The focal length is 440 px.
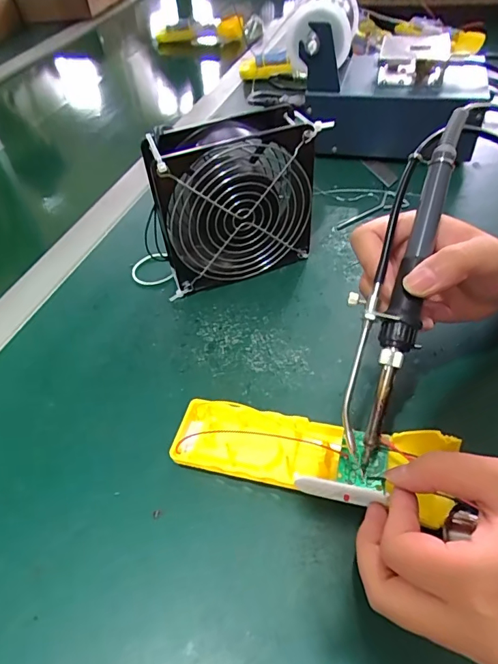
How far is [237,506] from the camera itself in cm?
26.4

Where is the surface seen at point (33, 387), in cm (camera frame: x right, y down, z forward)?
(-15.7, 4.1, 32.4)

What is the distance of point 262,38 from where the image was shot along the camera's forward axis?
0.742 m

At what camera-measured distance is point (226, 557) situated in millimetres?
248

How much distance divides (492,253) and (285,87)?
447 millimetres

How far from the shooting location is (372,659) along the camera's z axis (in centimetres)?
21.3

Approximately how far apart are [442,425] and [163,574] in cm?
19.4

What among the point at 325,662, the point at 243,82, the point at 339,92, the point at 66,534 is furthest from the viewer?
the point at 243,82

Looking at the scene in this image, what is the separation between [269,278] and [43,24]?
0.974 metres

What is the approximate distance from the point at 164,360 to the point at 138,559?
0.452ft

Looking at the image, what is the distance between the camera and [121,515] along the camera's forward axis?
10.48 inches

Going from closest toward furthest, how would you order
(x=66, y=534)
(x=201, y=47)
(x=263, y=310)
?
(x=66, y=534), (x=263, y=310), (x=201, y=47)

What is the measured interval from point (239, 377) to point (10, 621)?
190mm

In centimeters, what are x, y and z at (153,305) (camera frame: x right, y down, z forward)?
(-8.1, -2.3, 37.6)

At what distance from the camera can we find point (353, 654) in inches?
8.45

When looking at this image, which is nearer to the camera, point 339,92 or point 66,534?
point 66,534

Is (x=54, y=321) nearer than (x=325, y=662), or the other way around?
(x=325, y=662)

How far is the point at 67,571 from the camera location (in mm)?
248

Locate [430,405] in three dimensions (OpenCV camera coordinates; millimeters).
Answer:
(122, 49, 299)

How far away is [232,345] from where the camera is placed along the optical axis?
342 millimetres

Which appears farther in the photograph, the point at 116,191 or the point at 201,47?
the point at 201,47

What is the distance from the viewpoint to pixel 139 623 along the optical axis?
23.0cm

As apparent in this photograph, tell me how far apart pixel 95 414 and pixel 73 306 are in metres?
0.109
